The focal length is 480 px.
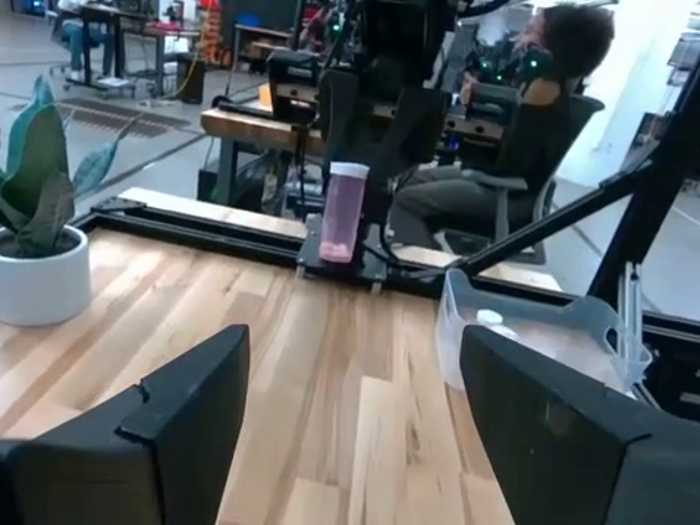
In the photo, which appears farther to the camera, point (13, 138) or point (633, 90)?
point (633, 90)

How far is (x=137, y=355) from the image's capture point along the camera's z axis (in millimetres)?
462

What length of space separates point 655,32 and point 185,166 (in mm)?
4312

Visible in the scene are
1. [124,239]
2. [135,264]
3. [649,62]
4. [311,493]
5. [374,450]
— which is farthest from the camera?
[649,62]

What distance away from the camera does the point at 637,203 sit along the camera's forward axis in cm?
61.6

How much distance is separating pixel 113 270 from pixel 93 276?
2.7 cm

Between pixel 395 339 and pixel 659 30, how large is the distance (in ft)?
17.006

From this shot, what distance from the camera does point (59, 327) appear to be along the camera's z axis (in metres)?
0.474

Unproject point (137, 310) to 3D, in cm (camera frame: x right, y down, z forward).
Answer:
(-24.5, 5.5, 53.0)

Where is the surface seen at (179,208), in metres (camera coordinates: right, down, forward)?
(-0.293, -0.092, 0.800)

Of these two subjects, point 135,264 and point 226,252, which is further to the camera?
point 226,252

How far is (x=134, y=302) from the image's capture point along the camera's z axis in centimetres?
54.1

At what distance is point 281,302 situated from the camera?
606 mm

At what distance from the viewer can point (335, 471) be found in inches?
15.25

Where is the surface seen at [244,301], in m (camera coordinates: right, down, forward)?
(-0.134, 0.049, 0.592)

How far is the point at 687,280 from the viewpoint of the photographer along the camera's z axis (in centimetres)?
341.6

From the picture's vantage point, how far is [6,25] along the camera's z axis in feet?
16.303

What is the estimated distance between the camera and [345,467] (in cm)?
39.3

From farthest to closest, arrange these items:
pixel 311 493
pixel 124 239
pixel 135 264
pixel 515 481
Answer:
pixel 124 239, pixel 135 264, pixel 311 493, pixel 515 481

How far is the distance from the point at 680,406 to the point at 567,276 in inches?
98.51

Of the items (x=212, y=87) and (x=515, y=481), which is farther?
(x=212, y=87)

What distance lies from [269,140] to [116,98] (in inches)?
161.73

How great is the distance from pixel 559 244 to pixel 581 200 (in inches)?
126.43
